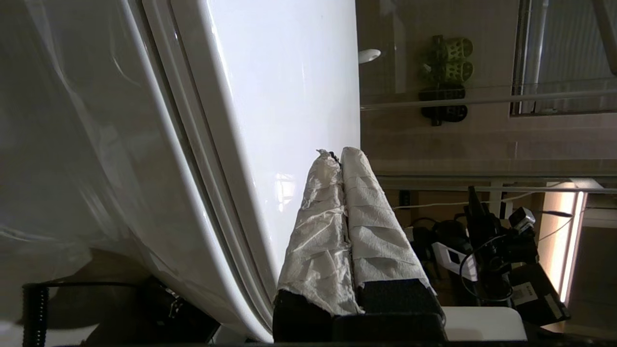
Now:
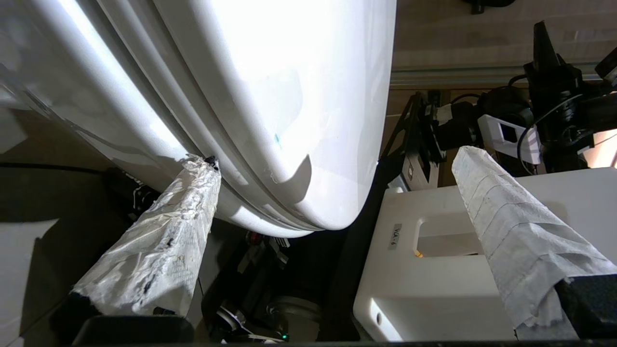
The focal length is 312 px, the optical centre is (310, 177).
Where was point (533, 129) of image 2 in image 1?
[471, 256]
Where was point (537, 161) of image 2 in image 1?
[475, 278]
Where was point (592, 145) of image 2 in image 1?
[510, 271]
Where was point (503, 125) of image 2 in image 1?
[450, 251]
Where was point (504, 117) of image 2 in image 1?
[450, 245]
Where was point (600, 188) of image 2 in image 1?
[494, 318]
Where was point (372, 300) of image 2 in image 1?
out of view
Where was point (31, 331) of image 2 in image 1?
out of view
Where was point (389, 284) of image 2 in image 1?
out of view
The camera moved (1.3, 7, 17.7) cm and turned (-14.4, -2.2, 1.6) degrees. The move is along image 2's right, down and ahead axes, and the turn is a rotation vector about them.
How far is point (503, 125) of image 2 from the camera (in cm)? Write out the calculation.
In image 1: (450, 251)
Lens distortion: small
Without the rotation = (450, 251) rotated by (14.4, 2.2, -1.6) degrees = (462, 168)
Shift in y = 168 - 125 = 43 px
Pixels from centre = 168 - 177 = -9 px
Depth = (focal length * move down - pixels from centre * move ahead) / shift = (312 * 7 - (-9) * 17.7) / 43 = (2184 - (-159.3)) / 43 = 2343.3 / 43 = 54.5 cm
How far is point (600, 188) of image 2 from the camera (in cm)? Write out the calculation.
In image 1: (494, 318)
Lens distortion: small
Without the rotation = (494, 318) rotated by (14.4, 2.2, -1.6) degrees = (499, 229)
Shift in x = 499 - 600 = -101 px
Pixels from centre = 499 - 310 = 189 px
Depth = (focal length * move right - pixels from centre * move ahead) / shift = (312 * 1.3 - 189 * 17.7) / (-101) = (405.6 - 3345.3) / (-101) = -2939.7 / (-101) = 29.1 cm
